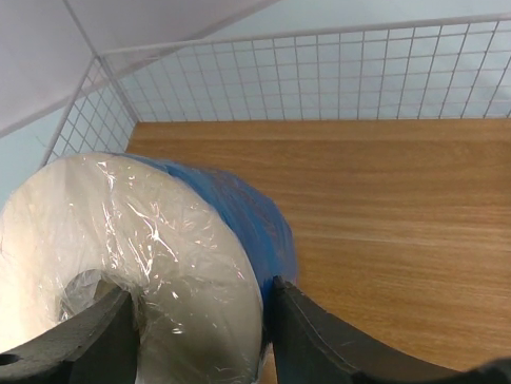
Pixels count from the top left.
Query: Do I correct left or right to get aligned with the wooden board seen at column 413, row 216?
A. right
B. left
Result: A.
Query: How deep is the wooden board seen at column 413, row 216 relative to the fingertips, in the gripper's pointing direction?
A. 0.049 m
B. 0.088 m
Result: B.
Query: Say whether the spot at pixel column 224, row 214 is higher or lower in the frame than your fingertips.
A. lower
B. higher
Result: B.
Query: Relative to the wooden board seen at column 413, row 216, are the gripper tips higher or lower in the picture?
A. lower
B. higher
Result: A.
